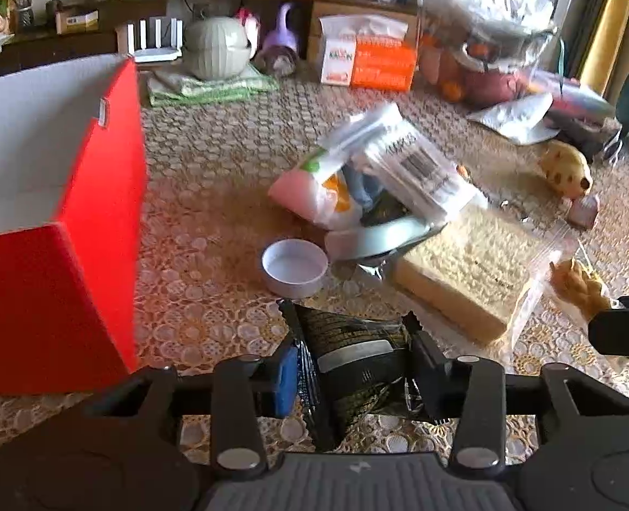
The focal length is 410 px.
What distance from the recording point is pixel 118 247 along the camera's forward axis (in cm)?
20.7

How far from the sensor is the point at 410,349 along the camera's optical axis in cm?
13.1

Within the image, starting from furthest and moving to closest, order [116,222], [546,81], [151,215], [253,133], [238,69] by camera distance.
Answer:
[546,81] > [238,69] > [253,133] > [151,215] > [116,222]

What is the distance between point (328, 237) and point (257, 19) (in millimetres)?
1617

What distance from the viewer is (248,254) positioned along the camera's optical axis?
273mm

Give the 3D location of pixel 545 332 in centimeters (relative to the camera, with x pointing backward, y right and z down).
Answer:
(-23.8, 15.3, 5.3)

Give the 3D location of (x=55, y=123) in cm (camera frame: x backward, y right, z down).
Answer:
(-27.0, -21.4, -10.3)

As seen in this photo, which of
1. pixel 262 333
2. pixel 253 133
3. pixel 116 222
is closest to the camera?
pixel 116 222

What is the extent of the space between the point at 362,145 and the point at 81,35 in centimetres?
181.5

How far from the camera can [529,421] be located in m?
0.189

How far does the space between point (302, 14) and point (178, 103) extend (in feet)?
4.266

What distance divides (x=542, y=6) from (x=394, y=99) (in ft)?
0.960

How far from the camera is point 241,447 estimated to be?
6.5 cm

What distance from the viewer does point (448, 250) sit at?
0.258 meters

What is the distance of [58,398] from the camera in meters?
0.177

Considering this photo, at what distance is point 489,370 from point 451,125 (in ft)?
1.505

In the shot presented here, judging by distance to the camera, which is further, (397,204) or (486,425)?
(397,204)

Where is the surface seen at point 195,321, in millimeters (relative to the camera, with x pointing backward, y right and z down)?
(-228, -69, 38)

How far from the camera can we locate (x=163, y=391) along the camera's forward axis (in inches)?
3.28

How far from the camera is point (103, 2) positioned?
138.5cm

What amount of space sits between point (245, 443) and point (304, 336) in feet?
0.263

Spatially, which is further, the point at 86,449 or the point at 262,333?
the point at 262,333
